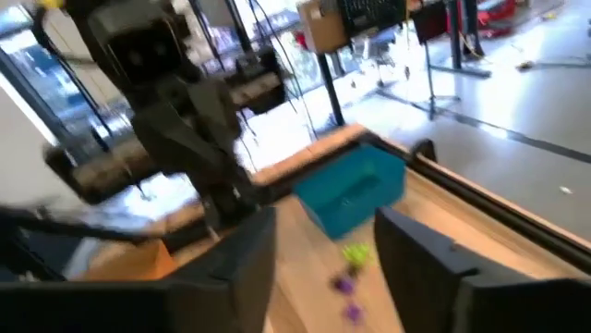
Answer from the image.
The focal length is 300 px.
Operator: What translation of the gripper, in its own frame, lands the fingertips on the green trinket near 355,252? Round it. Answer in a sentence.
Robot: For the tool tip to get to the green trinket near 355,252, move it 8 cm to the right, 24 cm down and 30 cm forward.
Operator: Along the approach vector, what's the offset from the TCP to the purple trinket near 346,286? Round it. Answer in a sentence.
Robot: Along where the gripper points, the separation between its tips and the purple trinket near 346,286 is 25 cm.
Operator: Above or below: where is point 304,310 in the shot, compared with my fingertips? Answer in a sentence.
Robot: Point 304,310 appears below the fingertips in the shot.
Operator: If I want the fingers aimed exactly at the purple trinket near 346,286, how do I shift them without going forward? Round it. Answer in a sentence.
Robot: For the TCP to aim directly at the purple trinket near 346,286, the required in-plane correction is 5 cm to the right and 26 cm down.
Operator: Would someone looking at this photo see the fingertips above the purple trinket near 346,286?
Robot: Yes.
